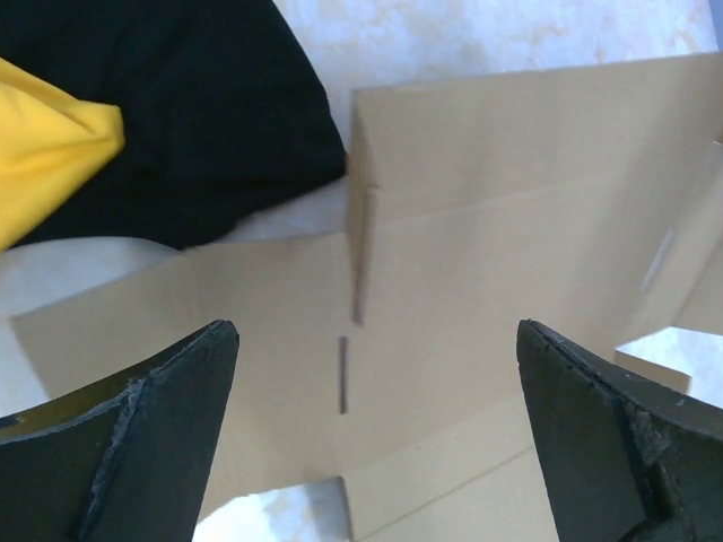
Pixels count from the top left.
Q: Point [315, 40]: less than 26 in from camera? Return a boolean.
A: True
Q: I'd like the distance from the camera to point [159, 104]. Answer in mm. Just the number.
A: 269
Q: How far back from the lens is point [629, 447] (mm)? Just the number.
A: 83
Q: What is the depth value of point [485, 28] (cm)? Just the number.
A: 39.8
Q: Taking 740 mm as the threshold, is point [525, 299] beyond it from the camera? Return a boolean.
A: False
